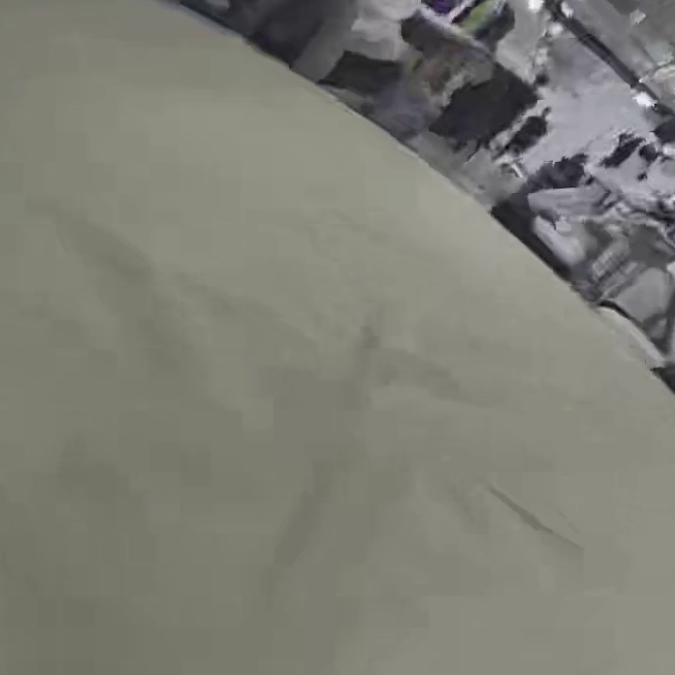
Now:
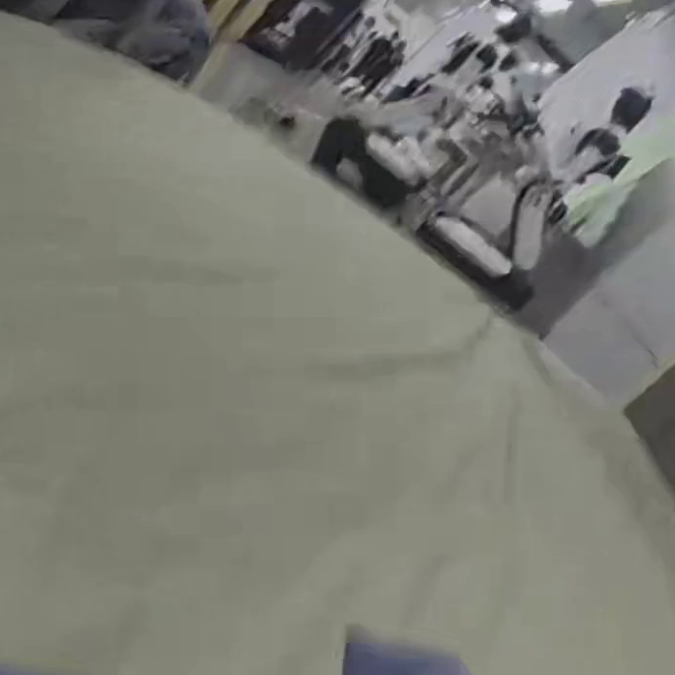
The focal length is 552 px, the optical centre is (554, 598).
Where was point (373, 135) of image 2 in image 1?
[539, 217]
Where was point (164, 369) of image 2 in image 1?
[620, 502]
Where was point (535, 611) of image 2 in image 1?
out of view
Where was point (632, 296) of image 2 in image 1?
out of view
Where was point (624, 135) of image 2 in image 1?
out of view
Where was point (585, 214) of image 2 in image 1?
out of view
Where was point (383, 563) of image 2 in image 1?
out of view
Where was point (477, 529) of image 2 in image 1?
out of view
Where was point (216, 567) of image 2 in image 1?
out of view
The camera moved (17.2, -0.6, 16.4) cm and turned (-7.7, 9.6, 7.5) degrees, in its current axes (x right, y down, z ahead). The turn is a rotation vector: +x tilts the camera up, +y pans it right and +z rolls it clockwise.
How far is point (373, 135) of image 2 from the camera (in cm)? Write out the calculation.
Match in image 1: (539, 217)
Lens distortion: too large to triangulate
Depth by eye ≈ 242.6 cm
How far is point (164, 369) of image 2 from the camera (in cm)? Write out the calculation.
Match in image 1: (620, 502)
Lens distortion: too large to triangulate
Depth by eye ≈ 22.5 cm
